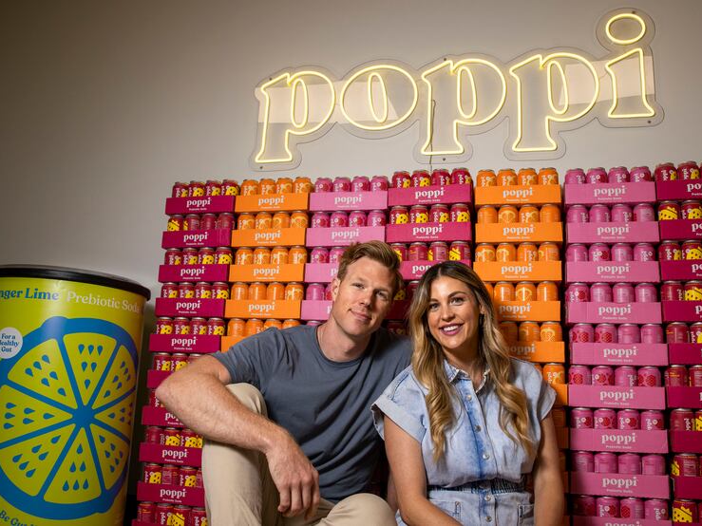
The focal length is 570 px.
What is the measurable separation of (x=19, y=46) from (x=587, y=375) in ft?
12.9

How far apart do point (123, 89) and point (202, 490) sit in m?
2.46

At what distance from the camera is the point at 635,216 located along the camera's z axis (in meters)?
2.36

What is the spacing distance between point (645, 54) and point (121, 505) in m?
3.30

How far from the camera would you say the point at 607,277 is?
2.28 meters

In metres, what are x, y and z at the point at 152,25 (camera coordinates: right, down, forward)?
(-1.24, -1.49, 3.58)

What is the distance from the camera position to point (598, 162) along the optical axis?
2.79 metres

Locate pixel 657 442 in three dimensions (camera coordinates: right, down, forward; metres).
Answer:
(1.14, 0.67, 2.13)

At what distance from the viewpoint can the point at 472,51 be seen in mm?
3056

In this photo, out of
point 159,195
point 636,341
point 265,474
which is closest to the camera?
point 265,474

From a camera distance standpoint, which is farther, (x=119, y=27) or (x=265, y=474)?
(x=119, y=27)

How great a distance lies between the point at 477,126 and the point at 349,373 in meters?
1.57

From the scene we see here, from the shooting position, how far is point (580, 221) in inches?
93.2

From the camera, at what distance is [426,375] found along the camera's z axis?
6.03 ft

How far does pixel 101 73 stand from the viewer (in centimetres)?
362

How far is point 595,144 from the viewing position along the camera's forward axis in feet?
9.22

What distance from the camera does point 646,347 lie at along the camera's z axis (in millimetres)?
2196

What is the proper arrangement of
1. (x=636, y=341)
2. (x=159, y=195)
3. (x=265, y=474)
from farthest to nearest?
(x=159, y=195) → (x=636, y=341) → (x=265, y=474)

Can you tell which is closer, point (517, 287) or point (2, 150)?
point (517, 287)

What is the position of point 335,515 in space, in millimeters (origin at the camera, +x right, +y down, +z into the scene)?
(-46, 756, 1716)

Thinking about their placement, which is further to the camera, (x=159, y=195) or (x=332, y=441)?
(x=159, y=195)

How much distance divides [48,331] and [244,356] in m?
1.04

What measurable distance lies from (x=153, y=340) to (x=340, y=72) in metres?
1.76
